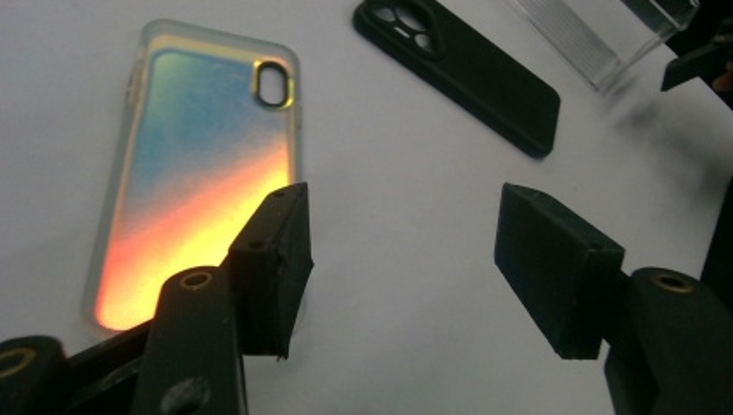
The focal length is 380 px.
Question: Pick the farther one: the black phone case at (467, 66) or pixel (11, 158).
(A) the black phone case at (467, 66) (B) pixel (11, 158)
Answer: (A) the black phone case at (467, 66)

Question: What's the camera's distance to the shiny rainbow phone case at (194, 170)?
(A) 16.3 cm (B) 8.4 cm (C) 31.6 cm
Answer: (A) 16.3 cm

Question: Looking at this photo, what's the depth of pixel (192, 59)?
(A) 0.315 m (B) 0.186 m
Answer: (B) 0.186 m

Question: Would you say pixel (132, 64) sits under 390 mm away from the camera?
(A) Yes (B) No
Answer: (A) Yes

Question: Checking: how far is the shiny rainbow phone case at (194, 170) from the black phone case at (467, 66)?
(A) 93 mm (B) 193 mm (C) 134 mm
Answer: (B) 193 mm

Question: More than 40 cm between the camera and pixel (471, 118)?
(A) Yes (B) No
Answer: (B) No

